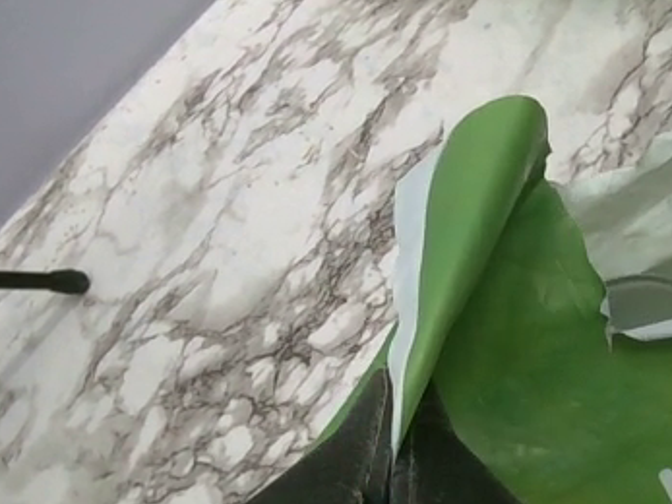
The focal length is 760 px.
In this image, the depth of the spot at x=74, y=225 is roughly sixty-three centimetres.
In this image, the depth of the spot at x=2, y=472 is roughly fifty-five centimetres.
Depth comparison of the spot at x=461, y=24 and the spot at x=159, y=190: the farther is the spot at x=159, y=190.
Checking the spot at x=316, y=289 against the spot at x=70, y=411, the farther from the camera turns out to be the spot at x=70, y=411.
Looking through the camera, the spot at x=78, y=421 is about fifty-three centimetres away.
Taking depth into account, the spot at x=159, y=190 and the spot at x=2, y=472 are twenty-three centimetres apart.
